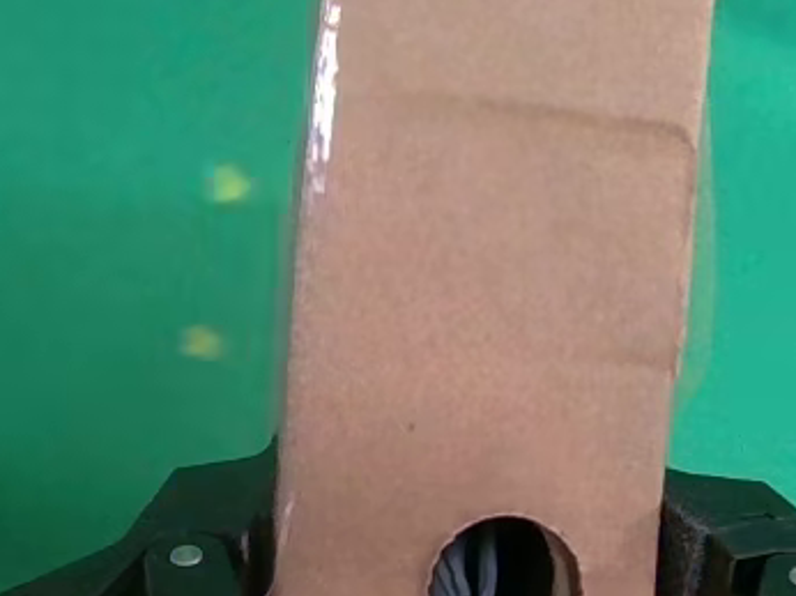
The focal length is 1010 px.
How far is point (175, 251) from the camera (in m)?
0.377
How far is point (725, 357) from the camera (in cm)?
40.0
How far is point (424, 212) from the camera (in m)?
0.121
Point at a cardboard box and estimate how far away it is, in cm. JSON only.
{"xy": [498, 192], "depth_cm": 12.2}
